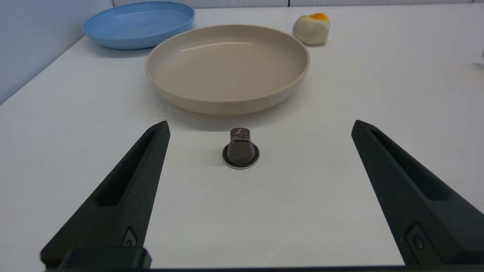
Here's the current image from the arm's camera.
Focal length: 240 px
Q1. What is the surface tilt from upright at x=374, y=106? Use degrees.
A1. 90 deg

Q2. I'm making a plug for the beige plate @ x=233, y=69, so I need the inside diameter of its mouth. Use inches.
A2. 7.9in

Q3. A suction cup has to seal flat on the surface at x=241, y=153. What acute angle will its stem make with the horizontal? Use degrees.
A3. 5 deg

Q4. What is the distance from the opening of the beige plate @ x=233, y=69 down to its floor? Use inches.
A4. 1.1in

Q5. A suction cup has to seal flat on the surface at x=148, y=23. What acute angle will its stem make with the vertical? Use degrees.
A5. 6 deg

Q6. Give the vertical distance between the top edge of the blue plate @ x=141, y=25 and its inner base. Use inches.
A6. 1.0in

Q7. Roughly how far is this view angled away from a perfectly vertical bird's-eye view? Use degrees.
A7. 46 deg

